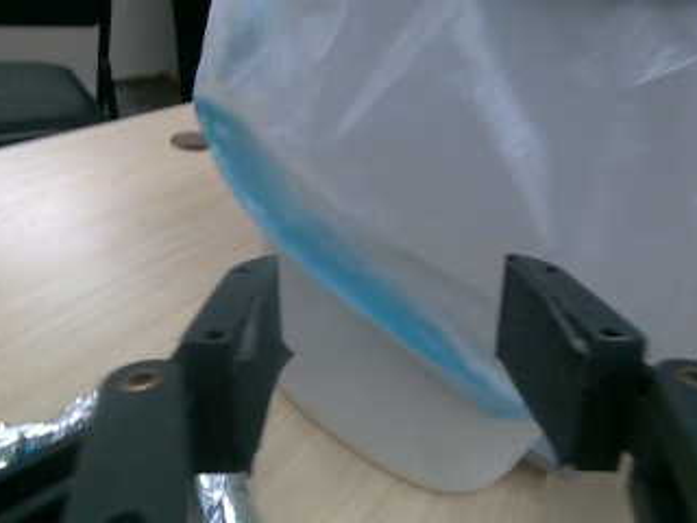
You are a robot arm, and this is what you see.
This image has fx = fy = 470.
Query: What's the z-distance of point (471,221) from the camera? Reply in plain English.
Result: It's 13.8cm away.
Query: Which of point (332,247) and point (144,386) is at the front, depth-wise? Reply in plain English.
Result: Point (144,386) is closest.
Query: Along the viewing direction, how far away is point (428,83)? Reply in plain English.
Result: The camera is 12.3cm from point (428,83).
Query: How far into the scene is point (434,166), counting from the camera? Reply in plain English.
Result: It's about 13.4cm away.
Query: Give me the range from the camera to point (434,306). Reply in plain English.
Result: It's roughly 16.4cm from the lens.
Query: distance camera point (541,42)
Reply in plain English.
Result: Estimated at 11.5cm.
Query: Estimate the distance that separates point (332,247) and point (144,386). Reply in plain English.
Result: Close to 10.9cm.
